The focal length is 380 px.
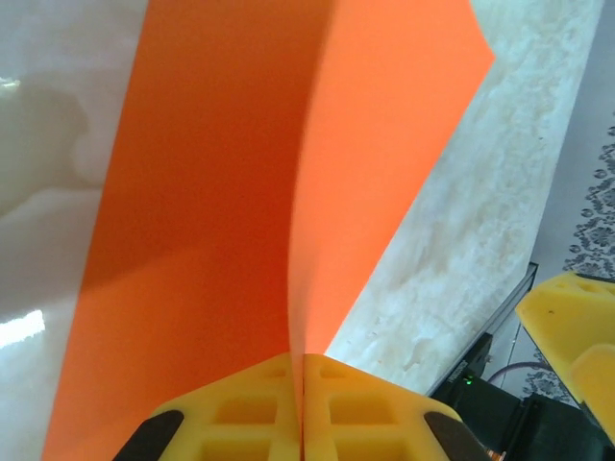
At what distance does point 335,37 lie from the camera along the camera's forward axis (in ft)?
0.451

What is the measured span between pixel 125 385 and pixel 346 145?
12.0 centimetres

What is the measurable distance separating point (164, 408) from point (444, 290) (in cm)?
29.2

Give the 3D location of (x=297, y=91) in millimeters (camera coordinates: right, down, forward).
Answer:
(-1, -46, 122)

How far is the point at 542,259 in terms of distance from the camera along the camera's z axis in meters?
0.620

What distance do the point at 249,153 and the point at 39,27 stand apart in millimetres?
57

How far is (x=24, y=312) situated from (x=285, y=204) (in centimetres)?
7.8

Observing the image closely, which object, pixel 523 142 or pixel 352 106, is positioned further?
pixel 523 142

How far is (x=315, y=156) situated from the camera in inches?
5.78

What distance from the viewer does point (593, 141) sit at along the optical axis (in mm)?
510

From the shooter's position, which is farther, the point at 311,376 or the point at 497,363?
the point at 497,363

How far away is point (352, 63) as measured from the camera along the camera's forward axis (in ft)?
0.489

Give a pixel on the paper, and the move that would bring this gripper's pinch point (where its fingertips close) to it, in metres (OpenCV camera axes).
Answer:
(221, 192), offset (-0.024, -0.046, 0.018)

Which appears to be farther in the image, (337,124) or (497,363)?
(497,363)

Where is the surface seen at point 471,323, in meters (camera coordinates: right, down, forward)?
(0.189, 0.099, 0.418)

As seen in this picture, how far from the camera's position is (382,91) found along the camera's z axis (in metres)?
0.170

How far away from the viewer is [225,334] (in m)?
0.126

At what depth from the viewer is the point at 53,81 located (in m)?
0.082
